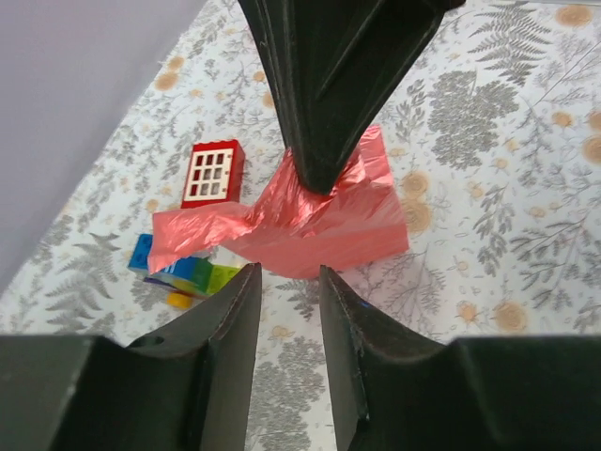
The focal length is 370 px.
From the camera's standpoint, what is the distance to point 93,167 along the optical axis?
1.828 feet

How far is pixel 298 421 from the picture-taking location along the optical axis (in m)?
0.354

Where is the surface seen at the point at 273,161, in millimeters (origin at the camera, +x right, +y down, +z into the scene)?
(-26, -90, 489)

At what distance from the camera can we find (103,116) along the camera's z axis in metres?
0.581

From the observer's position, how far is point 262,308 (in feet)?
1.340

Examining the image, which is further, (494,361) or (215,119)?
(215,119)

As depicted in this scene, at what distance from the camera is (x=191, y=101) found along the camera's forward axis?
57.1cm

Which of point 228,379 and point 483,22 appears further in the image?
point 483,22

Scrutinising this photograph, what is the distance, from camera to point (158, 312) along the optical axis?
43.3 centimetres

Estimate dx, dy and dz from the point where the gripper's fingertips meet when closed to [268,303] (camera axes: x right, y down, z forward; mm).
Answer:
(-26, 64, 260)

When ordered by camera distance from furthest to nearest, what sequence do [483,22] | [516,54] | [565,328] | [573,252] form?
[483,22], [516,54], [573,252], [565,328]

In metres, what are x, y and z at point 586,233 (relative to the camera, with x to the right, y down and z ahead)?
(0.297, 0.005, 0.369)

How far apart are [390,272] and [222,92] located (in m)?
0.374

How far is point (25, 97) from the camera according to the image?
1.555ft

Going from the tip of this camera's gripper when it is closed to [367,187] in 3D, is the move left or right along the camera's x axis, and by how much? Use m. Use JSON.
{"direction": "right", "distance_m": 0.035}

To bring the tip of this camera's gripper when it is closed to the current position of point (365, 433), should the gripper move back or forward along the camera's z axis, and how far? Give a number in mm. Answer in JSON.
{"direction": "back", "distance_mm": 82}

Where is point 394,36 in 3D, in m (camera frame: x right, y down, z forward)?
(0.038, -0.072, 0.137)

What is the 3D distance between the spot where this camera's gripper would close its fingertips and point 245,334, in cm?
5.3

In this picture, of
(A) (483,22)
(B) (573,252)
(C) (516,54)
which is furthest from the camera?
(A) (483,22)

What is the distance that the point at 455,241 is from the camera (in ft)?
1.293

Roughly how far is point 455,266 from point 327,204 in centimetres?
28.1

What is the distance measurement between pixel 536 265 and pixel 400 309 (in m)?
0.143

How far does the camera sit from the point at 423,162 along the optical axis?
441 millimetres

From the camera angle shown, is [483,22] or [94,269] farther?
[483,22]

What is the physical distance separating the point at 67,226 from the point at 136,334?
20.9 cm

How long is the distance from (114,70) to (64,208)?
0.229m

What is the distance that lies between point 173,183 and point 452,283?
1.228ft
